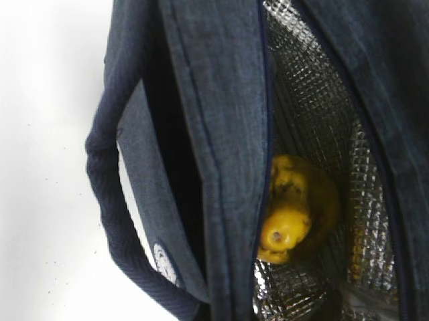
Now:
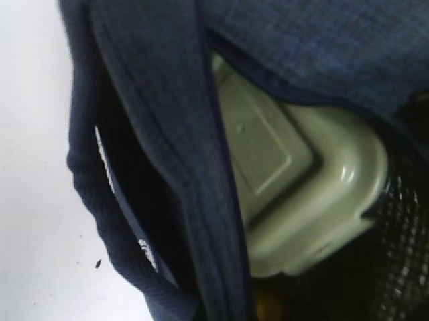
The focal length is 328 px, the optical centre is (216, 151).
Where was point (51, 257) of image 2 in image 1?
[62, 245]
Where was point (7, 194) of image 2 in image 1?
[18, 176]
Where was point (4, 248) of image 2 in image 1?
[12, 234]
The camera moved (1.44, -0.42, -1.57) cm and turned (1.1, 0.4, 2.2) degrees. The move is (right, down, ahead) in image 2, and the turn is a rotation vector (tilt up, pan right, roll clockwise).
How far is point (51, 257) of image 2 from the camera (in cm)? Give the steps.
Match in image 1: (62, 245)
Lens distortion: small
With the camera's turn undone = (62, 245) rotated by (-1.1, -0.4, -2.2) degrees = (62, 258)
Shift in x = 62 − 51 = 11 px
Pixels from centre = 62 − 216 = -154 px
Depth = (focal length × move right − pixels from centre × move ahead) / shift = (328 × 1.44 − (-154) × (-1.57)) / 11 = (472.32 − 241.78) / 11 = 230.54 / 11 = 21.0 cm
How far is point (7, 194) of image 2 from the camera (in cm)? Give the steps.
Match in image 1: (18, 176)
Lens distortion: small
With the camera's turn undone = (18, 176) rotated by (-1.1, -0.4, -2.2) degrees = (16, 190)
Shift in x = 16 − 7 = 9 px, too small to triangulate
Depth by eye ≈ 21.0 cm
